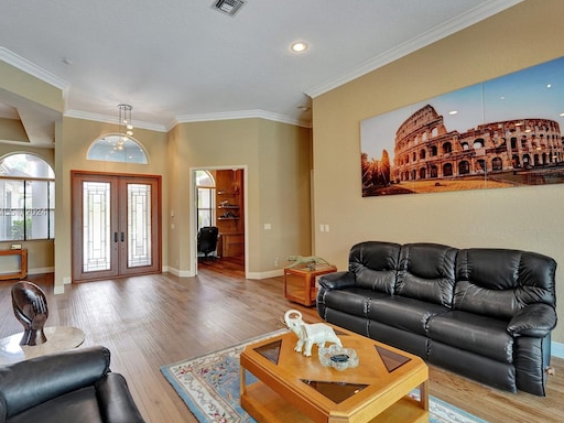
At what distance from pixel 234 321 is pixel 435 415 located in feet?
7.66

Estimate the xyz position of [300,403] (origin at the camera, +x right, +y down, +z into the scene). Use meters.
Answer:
(0.09, 1.00, 1.56)

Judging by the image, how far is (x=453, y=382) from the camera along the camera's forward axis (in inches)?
97.3

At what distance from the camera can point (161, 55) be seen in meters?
3.87

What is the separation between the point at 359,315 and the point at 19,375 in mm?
2825

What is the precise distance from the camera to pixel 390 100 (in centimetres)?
412

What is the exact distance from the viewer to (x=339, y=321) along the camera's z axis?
343 cm

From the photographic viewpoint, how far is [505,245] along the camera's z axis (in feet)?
10.5

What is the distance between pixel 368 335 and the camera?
3149mm

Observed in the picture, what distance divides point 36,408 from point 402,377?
6.16 ft

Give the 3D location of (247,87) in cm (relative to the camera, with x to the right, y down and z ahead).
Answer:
(-61, -211, 503)

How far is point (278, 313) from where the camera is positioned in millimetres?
4032

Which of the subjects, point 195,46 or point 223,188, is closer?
point 195,46

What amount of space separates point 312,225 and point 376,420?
5.33 metres

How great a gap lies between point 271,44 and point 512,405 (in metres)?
4.17

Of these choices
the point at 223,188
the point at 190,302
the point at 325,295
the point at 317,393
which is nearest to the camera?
the point at 317,393

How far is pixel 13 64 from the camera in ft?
11.9

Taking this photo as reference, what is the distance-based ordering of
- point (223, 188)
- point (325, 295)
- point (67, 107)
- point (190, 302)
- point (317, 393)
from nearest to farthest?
point (317, 393), point (325, 295), point (190, 302), point (67, 107), point (223, 188)

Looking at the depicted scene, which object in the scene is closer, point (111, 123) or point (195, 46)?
point (195, 46)

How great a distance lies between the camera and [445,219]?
11.9ft

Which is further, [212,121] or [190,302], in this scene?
[212,121]

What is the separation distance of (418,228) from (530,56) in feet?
6.54

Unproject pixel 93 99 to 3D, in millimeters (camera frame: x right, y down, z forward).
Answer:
(-3459, -2043, 5146)
